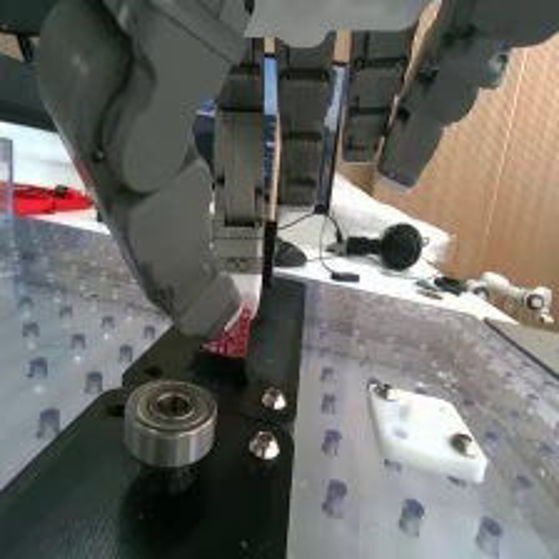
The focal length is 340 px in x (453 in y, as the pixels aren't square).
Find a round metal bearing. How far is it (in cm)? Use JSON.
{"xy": [170, 422], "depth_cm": 8.5}
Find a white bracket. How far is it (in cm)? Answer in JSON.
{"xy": [427, 432], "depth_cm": 13.4}
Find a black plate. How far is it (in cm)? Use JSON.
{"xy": [93, 480], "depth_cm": 8.8}
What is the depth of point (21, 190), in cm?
83.1
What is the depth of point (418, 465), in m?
0.126
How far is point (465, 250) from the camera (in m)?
2.489
